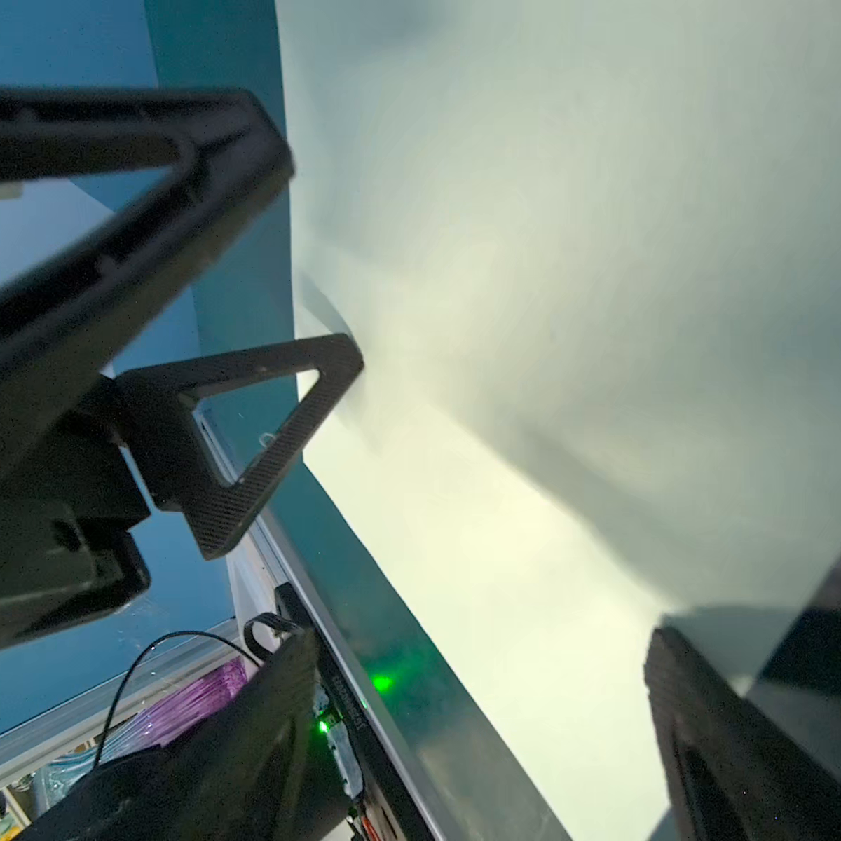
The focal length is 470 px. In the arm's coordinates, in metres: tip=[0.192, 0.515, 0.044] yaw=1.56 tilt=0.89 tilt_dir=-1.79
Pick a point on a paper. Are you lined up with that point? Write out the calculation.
Paper: pixel (600, 291)
Going straight down, the gripper lands at: (569, 587)
Offset right in the image ≈ 0.006 m
Offset up in the image ≈ 0.066 m
Image right, in the arm's axes = (cos(yaw), sin(yaw)) = (cos(1.56), sin(1.56)) = (0.011, 1.000)
Image up, in the arm's axes = (-sin(yaw), cos(yaw)) = (-1.000, 0.011)
Move = offset right × image right + offset up × image up = 0.006 × (0.011, 1.000) + 0.066 × (-1.000, 0.011) = (-0.066, 0.007) m
Target = tip + move = (0.192, 0.515) + (-0.066, 0.007) = (0.126, 0.522) m
Length of the move = √((-0.066)² + 0.007²) = 0.066 m
Lined up (within 0.02 m)? 0.066 ≥ 0.02, so no
